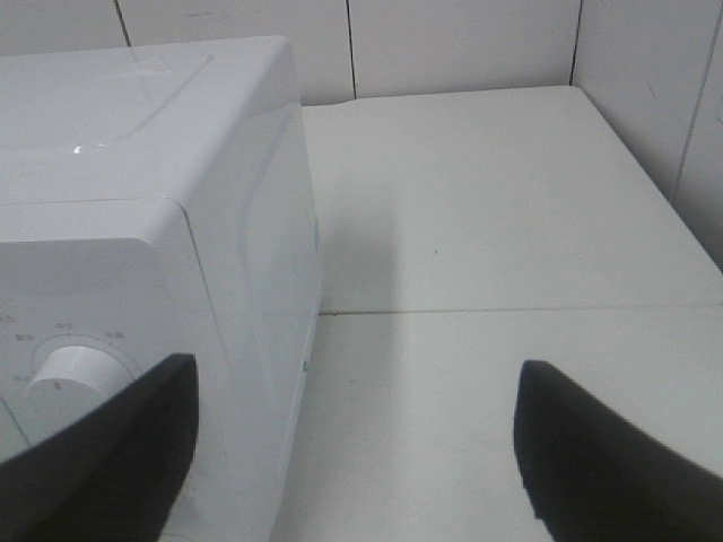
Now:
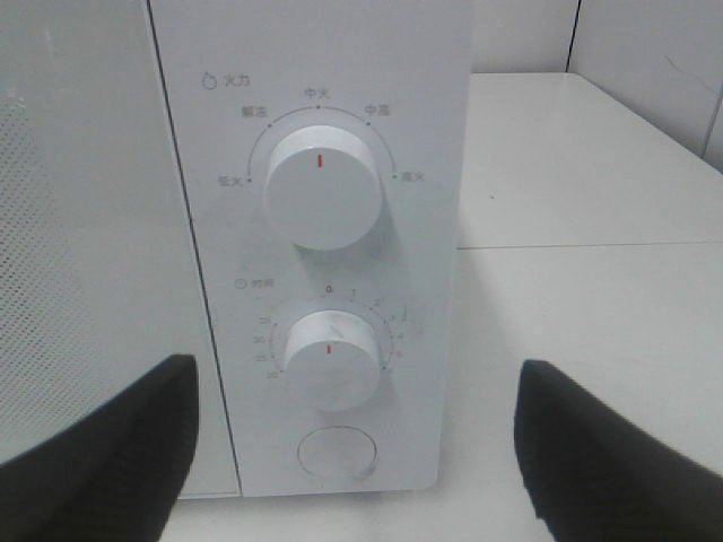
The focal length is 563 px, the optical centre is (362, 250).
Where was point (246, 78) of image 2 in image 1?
[12, 318]
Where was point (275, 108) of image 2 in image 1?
[38, 335]
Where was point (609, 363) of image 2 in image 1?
[478, 443]
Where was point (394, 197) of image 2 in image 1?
hidden
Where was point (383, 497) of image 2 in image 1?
out of view
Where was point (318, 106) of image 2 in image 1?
[68, 334]
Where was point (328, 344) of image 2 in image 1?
hidden
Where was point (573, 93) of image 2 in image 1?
[567, 111]
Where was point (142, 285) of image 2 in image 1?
out of view
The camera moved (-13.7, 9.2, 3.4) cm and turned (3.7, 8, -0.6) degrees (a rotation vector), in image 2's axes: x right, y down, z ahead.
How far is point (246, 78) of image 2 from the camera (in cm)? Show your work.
Same point in image 1: (12, 318)
Lens distortion: small
With the camera's turn undone = (12, 318) rotated by (-3.7, -8, 0.6) degrees = (-114, 360)
Disparity in x = -114 - 246 = -360 px
Pixels from centre = -114 - 362 = -476 px
Depth = (focal length * move right - pixels from centre * move ahead) / disparity = (563 * (-13.7) - (-476) * 3.4) / (-360) = (-7713.1 - (-1618.4)) / (-360) = -6094.7 / (-360) = 16.9 cm
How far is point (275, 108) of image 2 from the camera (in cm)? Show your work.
Same point in image 1: (38, 335)
Lens distortion: small
With the camera's turn undone = (38, 335) rotated by (-3.7, -8, 0.6) degrees = (-83, 379)
Disparity in x = -83 - 275 = -358 px
Pixels from centre = -83 - 362 = -445 px
Depth = (focal length * move right - pixels from centre * move ahead) / disparity = (563 * (-13.7) - (-445) * 3.4) / (-358) = (-7713.1 - (-1513)) / (-358) = -6200.1 / (-358) = 17.3 cm
